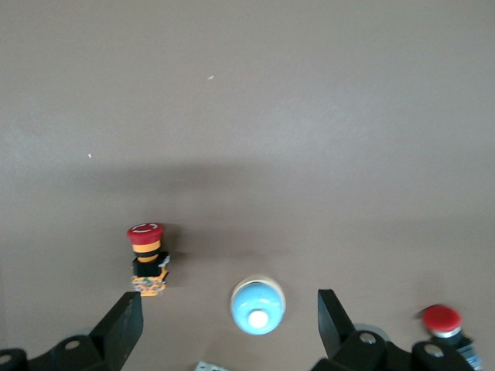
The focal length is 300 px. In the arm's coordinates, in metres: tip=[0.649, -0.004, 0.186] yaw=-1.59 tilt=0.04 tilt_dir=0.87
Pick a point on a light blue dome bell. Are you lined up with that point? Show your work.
Light blue dome bell: pixel (258, 299)
Where the gripper would land: (243, 222)
Error right in the picture ≈ 0.018 m
Error up in the picture ≈ -0.083 m
Picture right, in the arm's axes = (cos(yaw), sin(yaw)) = (cos(-1.59), sin(-1.59)) = (-0.019, -1.000)
Picture up, in the arm's axes = (-sin(yaw), cos(yaw)) = (1.000, -0.019)
Move = error right · picture right + error up · picture up = 0.018 · (-0.019, -1.000) + (-0.083) · (1.000, -0.019) = (-0.083, -0.016) m
Goal = tip + move = (0.649, -0.004) + (-0.083, -0.016) = (0.566, -0.020) m
Distance to move = √((-0.083)² + (-0.016)²) = 0.085 m
Lined up (within 0.02 m)? 0.085 ≥ 0.02, so no
